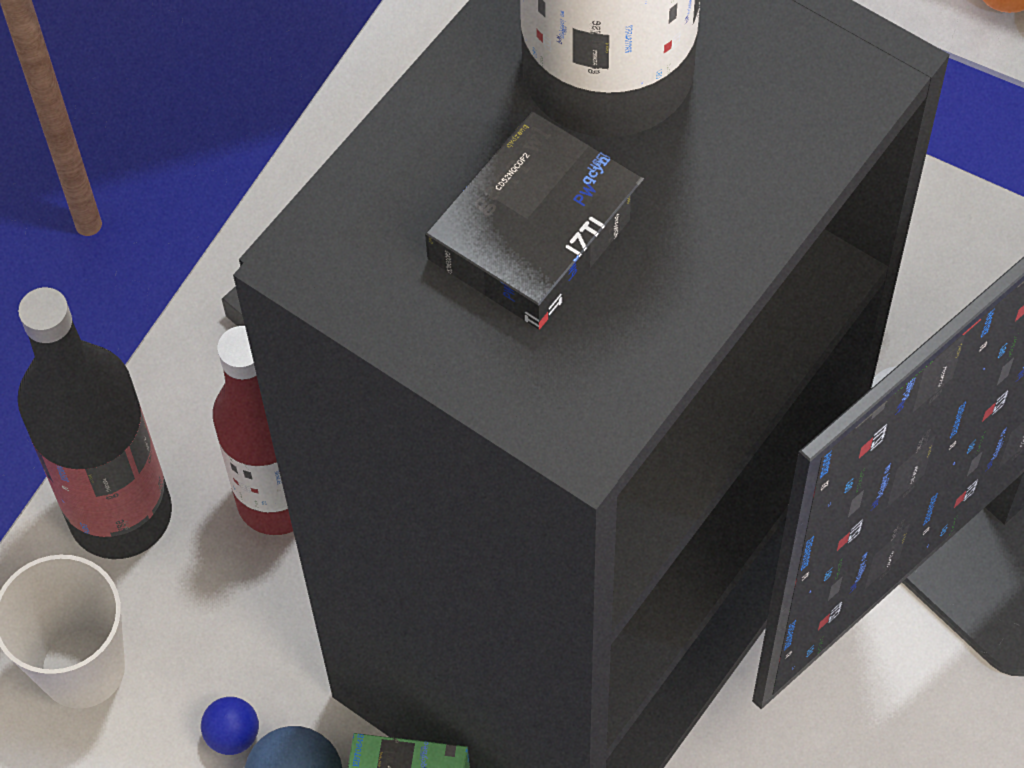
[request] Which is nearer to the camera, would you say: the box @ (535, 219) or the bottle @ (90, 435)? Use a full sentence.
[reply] In this photo, of the box @ (535, 219) and the bottle @ (90, 435), the one closer to the camera is the box.
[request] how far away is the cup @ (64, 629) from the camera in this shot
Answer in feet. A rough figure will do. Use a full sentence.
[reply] Measured from the camera, the cup @ (64, 629) is 6 feet away.
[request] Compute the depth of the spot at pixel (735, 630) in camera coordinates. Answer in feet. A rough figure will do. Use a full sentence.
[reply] The spot at pixel (735, 630) appears at a camera distance of 6 feet.
